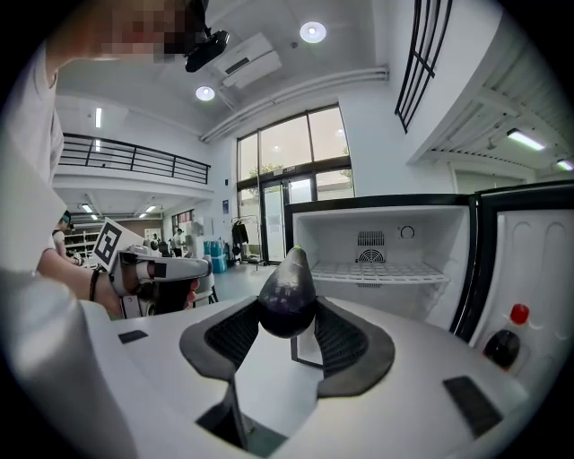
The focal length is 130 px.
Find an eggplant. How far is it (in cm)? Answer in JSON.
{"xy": [288, 295], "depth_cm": 8.3}
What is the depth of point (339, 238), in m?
0.44
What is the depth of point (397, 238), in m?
0.36
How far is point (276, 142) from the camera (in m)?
3.60
